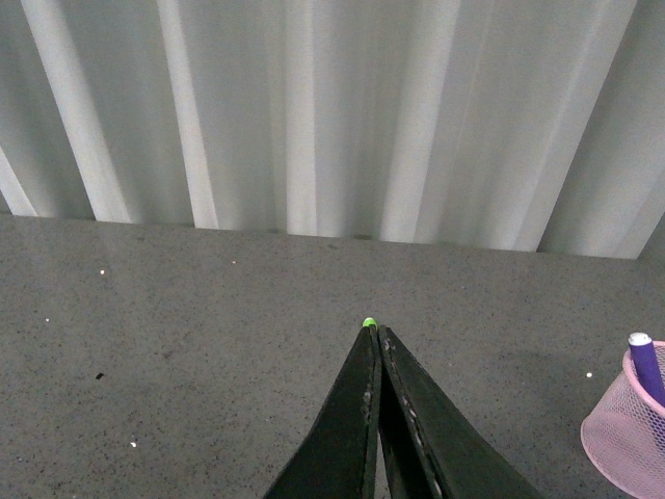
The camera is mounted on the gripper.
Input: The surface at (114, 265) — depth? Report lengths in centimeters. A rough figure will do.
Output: 55 cm
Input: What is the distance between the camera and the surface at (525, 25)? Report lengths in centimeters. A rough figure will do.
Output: 49 cm
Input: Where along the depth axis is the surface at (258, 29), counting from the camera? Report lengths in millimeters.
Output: 505 mm
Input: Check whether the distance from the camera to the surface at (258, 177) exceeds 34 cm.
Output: Yes
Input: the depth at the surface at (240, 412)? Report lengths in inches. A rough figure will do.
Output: 15 in
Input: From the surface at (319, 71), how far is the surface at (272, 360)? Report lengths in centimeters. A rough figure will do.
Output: 33 cm
